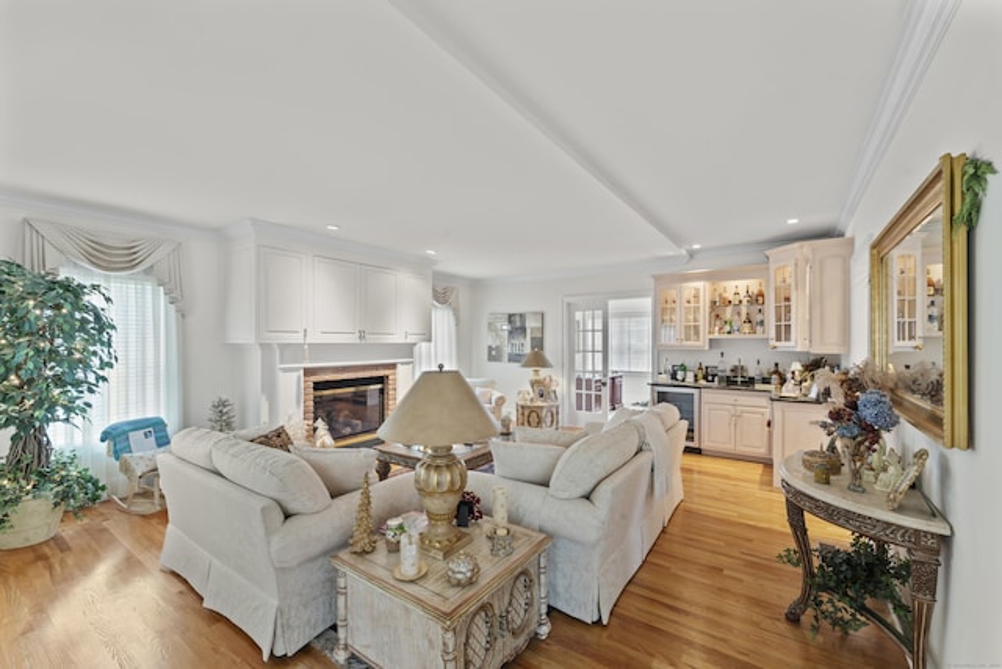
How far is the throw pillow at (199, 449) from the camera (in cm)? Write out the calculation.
Edge pixels: (169, 448), (228, 435)
Real size ≈ 35.1 cm
Apparent size = √((228 - 169)² + (448 - 435)²) = 60 px
Focal length ≈ 430 px
Depth = focal length · real size / apparent size = 430 · 35.1 / 60 = 251.6 cm
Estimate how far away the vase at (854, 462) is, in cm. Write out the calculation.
Edge pixels: (853, 439), (853, 491)
Real size ≈ 22.3 cm
Apparent size = 491 - 439 = 52 px
Depth = focal length · real size / apparent size = 430 · 22.3 / 52 = 184.4 cm
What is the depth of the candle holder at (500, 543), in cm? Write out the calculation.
Edge pixels: (500, 527), (500, 557)
Real size ≈ 13.5 cm
Apparent size = 557 - 527 = 30 px
Depth = focal length · real size / apparent size = 430 · 13.5 / 30 = 193.5 cm
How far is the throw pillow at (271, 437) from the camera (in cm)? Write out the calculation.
Edge pixels: (249, 439), (290, 450)
Real size ≈ 27.7 cm
Apparent size = √((290 - 249)² + (450 - 439)²) = 42 px
Depth = focal length · real size / apparent size = 430 · 27.7 / 42 = 283.6 cm
